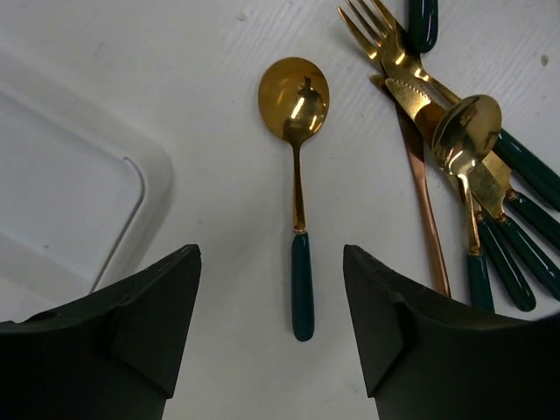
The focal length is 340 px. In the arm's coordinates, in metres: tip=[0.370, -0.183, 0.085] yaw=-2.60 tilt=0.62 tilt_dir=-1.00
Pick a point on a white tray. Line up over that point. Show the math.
White tray: at (131, 175)
Spot straight below the gripper: (275, 210)
Offset right in the image ≈ -0.087 m
Offset up in the image ≈ 0.024 m
Image right, in the arm's axes = (cos(yaw), sin(yaw)) = (cos(-2.60), sin(-2.60)) = (-0.857, -0.516)
Image up, in the arm's axes = (-sin(yaw), cos(yaw)) = (0.516, -0.857)
Move = offset right × image right + offset up × image up = -0.087 × (-0.857, -0.516) + 0.024 × (0.516, -0.857) = (0.087, 0.024) m
Goal = tip + move = (0.370, -0.183) + (0.087, 0.024) = (0.457, -0.159) m
Length of the move = √(0.087² + 0.024²) = 0.090 m
Lined up before the move (within 0.02 m)? 0.090 ≥ 0.02, so no
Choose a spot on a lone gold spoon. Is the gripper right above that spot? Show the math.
Lone gold spoon: at (297, 157)
Spot straight below the gripper: (275, 210)
Offset right in the image ≈ 0.013 m
Offset up in the image ≈ 0.034 m
Image right, in the arm's axes = (cos(yaw), sin(yaw)) = (cos(-2.60), sin(-2.60)) = (-0.857, -0.516)
Image up, in the arm's axes = (-sin(yaw), cos(yaw)) = (0.516, -0.857)
Move = offset right × image right + offset up × image up = 0.013 × (-0.857, -0.516) + 0.034 × (0.516, -0.857) = (0.006, -0.036) m
Goal = tip + move = (0.370, -0.183) + (0.006, -0.036) = (0.376, -0.219) m
Length of the move = √(0.006² + (-0.036)²) = 0.036 m
Lined up (within 0.02 m)? 0.036 ≥ 0.02, so no
